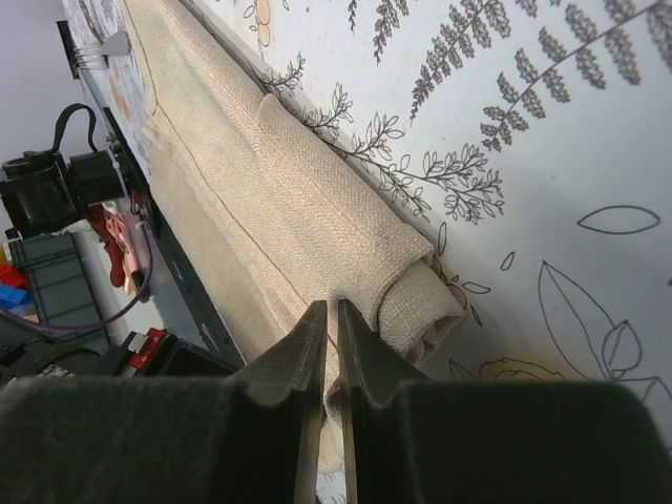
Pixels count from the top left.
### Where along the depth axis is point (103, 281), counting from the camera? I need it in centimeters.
249.5 centimeters from the camera.

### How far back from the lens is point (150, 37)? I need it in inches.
9.0 inches, roughly.

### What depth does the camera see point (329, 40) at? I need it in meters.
Depth: 0.117 meters.

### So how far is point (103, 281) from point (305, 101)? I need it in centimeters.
Straight line: 275.5 centimeters.

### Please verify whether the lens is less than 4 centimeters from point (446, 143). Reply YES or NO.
NO

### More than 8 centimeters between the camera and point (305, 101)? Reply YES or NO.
YES

